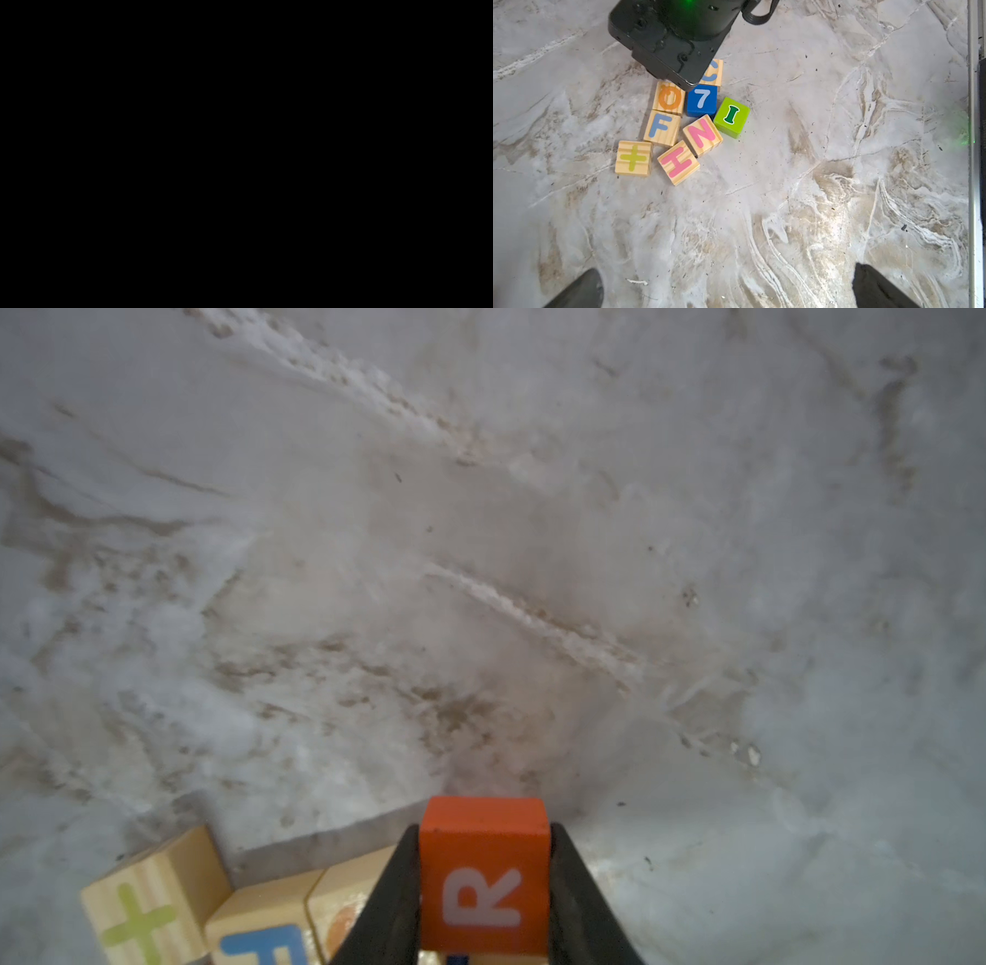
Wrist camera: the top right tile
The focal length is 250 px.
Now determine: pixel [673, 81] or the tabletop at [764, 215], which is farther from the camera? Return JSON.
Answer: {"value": "tabletop at [764, 215]"}
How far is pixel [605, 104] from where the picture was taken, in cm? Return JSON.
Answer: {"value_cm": 25.3}
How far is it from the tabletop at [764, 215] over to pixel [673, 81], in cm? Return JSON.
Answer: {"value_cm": 14.9}
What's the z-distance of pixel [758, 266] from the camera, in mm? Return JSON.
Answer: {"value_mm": 242}
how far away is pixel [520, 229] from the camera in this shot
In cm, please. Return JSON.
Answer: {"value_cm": 22.1}
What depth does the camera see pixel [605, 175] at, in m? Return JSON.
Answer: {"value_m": 0.240}
